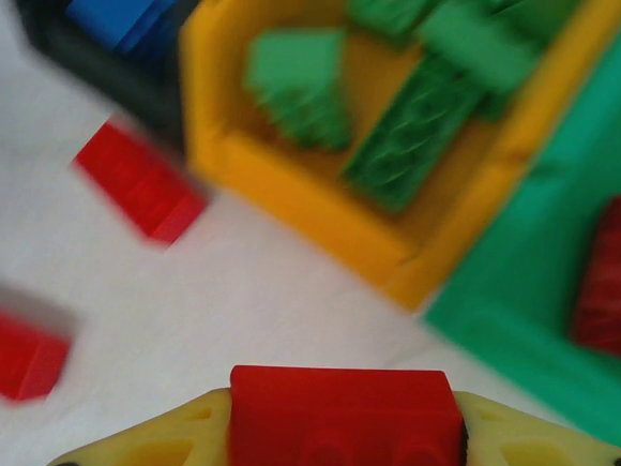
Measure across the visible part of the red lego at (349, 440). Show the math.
Physical size ~ 4.0 cm
Endpoints: (230, 440), (462, 440)
Size in the image = 462 - 230 = 232 px
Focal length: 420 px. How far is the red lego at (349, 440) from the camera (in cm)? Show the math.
Distance = focal length * physical size / size in the image = 420 * 4.0 / 232 = 7.2 cm
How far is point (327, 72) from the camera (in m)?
0.15
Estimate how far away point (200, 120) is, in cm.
16.9
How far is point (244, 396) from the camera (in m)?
0.08
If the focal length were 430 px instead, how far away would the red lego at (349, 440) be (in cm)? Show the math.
Distance = focal length * physical size / size in the image = 430 * 4.0 / 232 = 7.4 cm
